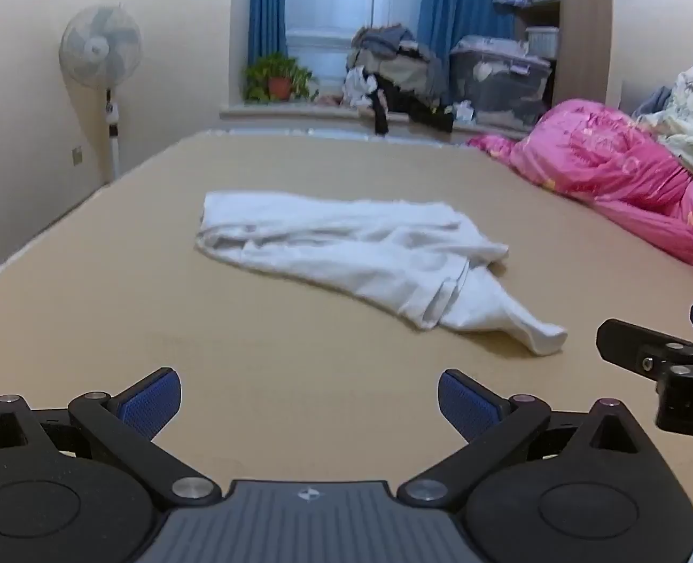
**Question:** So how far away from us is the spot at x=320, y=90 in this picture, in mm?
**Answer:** around 2248 mm

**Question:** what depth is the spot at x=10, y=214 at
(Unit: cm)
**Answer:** around 120.1 cm

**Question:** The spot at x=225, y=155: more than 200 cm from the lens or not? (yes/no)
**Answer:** no

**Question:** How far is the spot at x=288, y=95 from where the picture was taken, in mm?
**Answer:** around 2193 mm

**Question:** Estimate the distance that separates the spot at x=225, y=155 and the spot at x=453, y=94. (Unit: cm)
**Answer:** around 181.5 cm

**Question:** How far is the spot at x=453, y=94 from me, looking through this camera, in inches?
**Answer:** around 91.0 in

